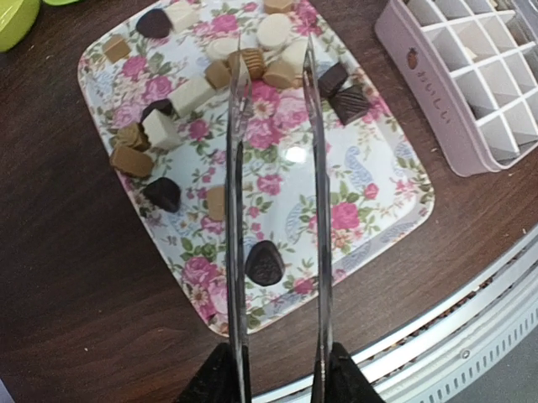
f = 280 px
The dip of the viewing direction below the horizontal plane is 88 degrees.
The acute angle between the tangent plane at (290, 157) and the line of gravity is 89 degrees.
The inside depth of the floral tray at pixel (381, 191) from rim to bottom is 12 mm.
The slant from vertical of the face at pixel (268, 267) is 86 degrees.
